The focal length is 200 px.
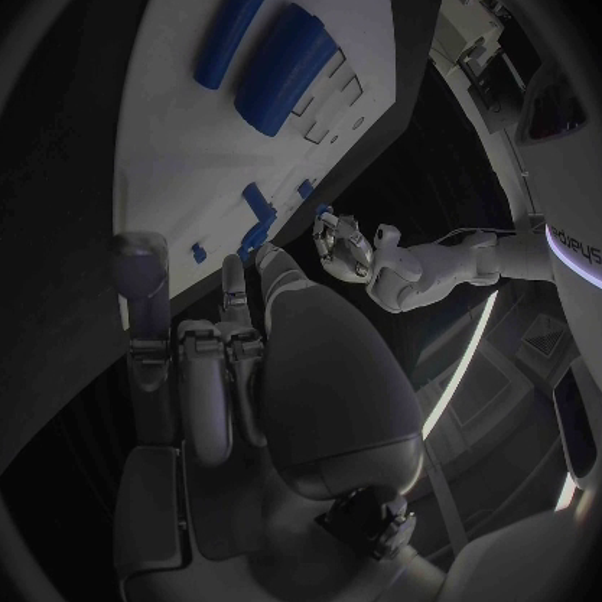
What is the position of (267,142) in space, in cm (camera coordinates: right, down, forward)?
(-2.8, -11.9, 15.8)

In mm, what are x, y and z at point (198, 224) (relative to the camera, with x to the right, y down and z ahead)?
(-92, -56, 157)

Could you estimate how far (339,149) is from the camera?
294 millimetres

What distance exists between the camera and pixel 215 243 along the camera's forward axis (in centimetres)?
22.6

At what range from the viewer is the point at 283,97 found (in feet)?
0.274

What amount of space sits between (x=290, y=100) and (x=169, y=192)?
0.287 feet

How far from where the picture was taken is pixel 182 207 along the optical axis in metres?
0.122

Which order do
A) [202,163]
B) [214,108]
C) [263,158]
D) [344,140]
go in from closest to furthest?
[214,108]
[202,163]
[263,158]
[344,140]

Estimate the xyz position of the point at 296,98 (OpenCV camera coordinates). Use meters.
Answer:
(0.000, -0.092, 0.089)

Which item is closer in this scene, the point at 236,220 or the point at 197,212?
the point at 197,212

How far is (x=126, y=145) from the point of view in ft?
0.201

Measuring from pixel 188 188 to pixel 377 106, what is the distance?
11.48 inches

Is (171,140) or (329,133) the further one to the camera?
(329,133)

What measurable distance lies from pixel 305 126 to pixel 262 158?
49 mm

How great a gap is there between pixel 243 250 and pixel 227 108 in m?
0.267

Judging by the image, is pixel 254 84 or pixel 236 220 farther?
pixel 236 220

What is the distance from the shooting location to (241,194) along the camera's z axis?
17.6 cm

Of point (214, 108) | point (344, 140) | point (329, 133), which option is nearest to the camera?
point (214, 108)

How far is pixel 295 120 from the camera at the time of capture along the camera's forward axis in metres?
0.142

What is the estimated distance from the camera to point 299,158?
23.1cm

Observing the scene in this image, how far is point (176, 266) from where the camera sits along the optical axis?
18.4 cm

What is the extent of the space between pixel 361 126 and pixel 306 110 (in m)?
0.189

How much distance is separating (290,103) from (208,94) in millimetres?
47
